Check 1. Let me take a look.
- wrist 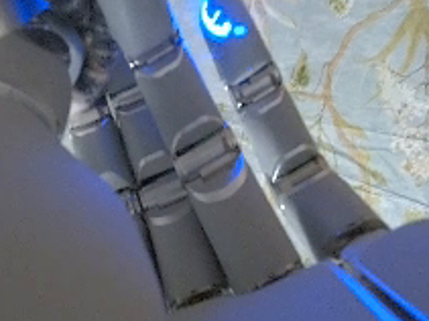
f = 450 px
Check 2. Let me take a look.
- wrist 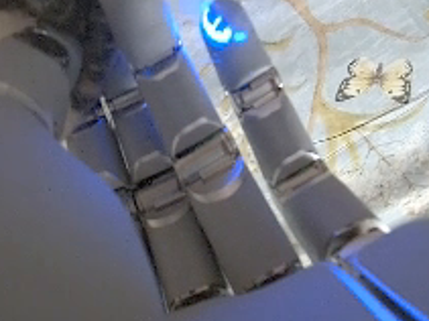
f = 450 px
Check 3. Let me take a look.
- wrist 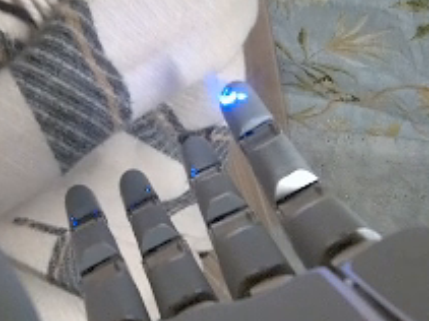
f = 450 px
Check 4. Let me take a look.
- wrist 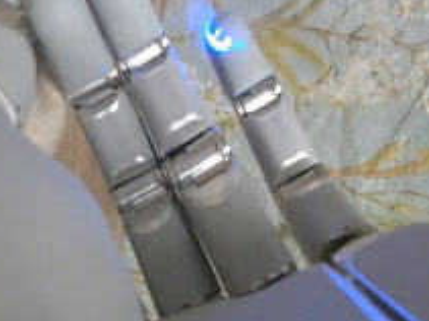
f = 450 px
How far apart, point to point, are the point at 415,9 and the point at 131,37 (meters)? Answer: Approx. 0.300 m
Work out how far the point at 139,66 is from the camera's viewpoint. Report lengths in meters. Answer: Approx. 0.114 m
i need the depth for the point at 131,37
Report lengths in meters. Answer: Approx. 0.116 m
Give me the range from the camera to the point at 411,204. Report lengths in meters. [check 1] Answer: Approx. 0.643 m
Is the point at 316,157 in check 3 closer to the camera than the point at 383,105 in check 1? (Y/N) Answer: N
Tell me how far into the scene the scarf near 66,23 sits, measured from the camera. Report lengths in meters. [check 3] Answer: Approx. 0.168 m
